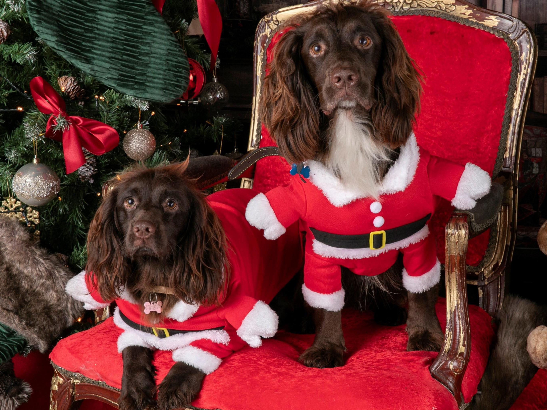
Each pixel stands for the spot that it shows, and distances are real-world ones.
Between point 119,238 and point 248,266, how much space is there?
1.17 feet

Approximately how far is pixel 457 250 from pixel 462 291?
112mm

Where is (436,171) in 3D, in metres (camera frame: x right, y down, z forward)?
(0.45, -0.09, 1.60)

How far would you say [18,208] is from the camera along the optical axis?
226cm

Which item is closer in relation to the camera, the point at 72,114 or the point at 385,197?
the point at 385,197

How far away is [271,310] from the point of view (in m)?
1.57

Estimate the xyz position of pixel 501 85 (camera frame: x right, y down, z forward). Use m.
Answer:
(0.78, -0.41, 1.94)

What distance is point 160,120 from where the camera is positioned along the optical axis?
2449 millimetres

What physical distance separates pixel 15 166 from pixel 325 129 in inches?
49.8

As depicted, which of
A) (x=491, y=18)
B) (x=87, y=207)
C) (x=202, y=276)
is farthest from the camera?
(x=87, y=207)

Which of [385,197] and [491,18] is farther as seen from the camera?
[491,18]

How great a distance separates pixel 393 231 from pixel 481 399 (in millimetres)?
599

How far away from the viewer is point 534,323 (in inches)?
73.6

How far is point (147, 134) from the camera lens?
2.20m

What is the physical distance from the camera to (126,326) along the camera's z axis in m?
1.64

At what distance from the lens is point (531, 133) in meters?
3.06

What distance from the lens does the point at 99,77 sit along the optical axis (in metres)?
1.94

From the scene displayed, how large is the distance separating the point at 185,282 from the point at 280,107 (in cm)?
52

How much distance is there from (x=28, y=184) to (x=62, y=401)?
0.74 metres

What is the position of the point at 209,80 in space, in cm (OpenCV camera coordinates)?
(-32, -64, 301)

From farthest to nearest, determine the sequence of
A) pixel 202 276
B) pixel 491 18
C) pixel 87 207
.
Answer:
1. pixel 87 207
2. pixel 491 18
3. pixel 202 276

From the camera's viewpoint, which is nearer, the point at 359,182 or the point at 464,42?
the point at 359,182

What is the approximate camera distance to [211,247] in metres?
1.52
